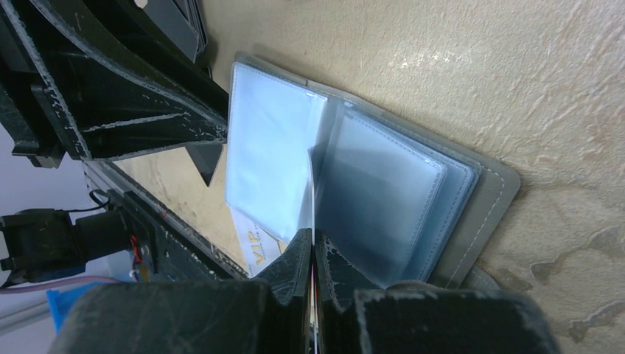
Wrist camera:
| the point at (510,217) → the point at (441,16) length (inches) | 3.0 |
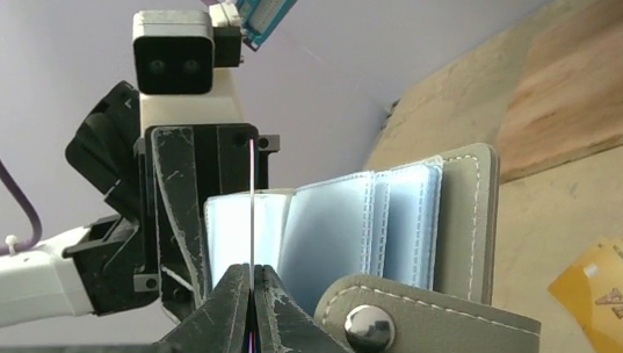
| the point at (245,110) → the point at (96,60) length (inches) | 10.8 |
